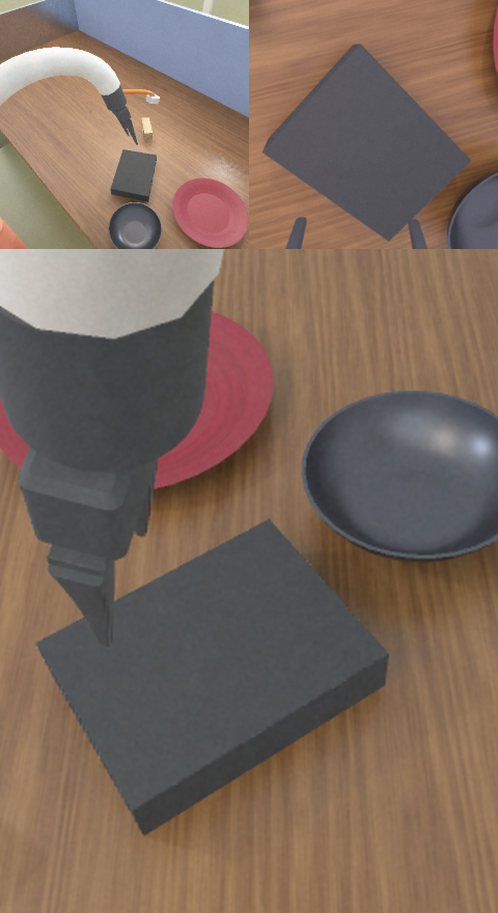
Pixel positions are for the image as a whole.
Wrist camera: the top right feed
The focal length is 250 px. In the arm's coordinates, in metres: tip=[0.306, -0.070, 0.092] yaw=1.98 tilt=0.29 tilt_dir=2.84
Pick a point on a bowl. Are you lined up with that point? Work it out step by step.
Bowl: pixel (495, 218)
Going straight down, the gripper lands at: (335, 143)
Error right in the picture: about 0.240 m
Error up in the picture: about -0.147 m
Picture right, in the arm's axes = (cos(yaw), sin(yaw)) = (cos(1.98), sin(1.98)) = (-0.398, 0.917)
Picture up, in the arm's axes = (-sin(yaw), cos(yaw)) = (-0.917, -0.398)
Move = error right * picture right + error up * picture up = 0.240 * (-0.398, 0.917) + (-0.147) * (-0.917, -0.398) = (0.039, 0.279) m
Goal = tip + move = (0.306, -0.070) + (0.039, 0.279) = (0.345, 0.209) m
Length of the move = sqrt(0.039^2 + 0.279^2) = 0.282 m
Lined up (within 0.02 m)? 0.282 >= 0.02, so no
